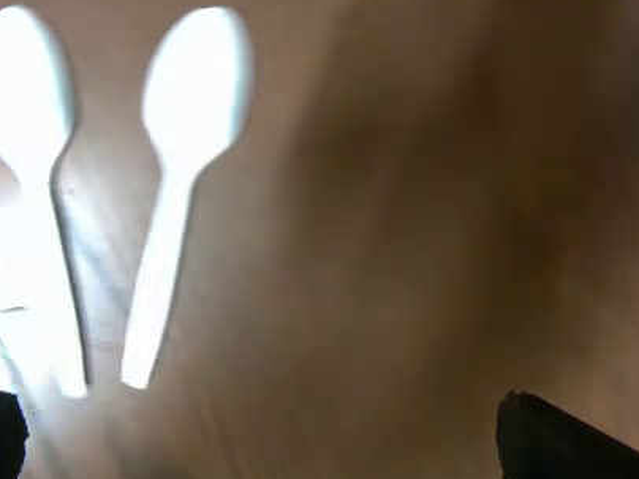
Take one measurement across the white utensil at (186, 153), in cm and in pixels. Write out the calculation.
Physical size ~ 16.8 cm
Edges: (148, 383), (210, 9)
Size in pixels = sqrt((210 - 148)**2 + (383 - 9)**2) = 379 px
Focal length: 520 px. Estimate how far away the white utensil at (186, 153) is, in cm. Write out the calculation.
Distance = focal length * physical size / size in pixels = 520 * 16.8 / 379 = 23.1 cm
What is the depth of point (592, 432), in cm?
7.5
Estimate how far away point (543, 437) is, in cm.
8.0
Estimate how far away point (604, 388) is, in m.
0.250
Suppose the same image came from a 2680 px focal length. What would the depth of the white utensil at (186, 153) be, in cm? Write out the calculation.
Distance = focal length * physical size / size in pixels = 2680 * 16.8 / 379 = 118.8 cm
